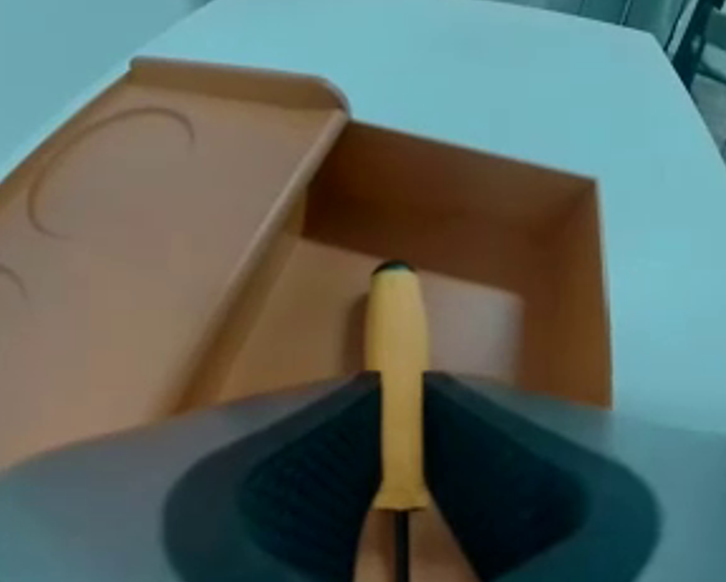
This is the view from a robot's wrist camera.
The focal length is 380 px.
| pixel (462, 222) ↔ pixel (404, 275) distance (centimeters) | 7.0 |
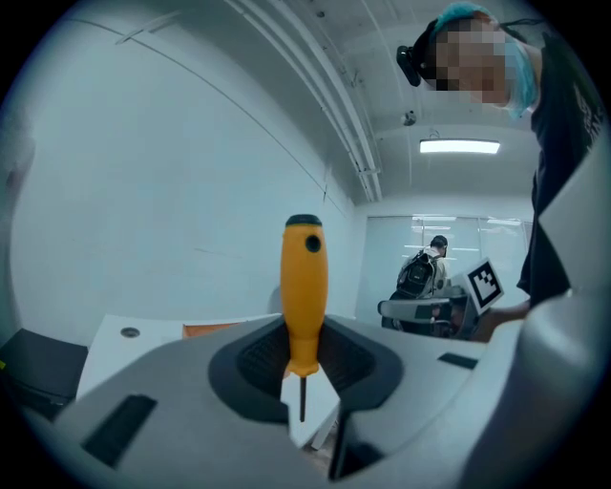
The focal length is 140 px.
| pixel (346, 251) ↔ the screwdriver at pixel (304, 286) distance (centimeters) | 251.5 |
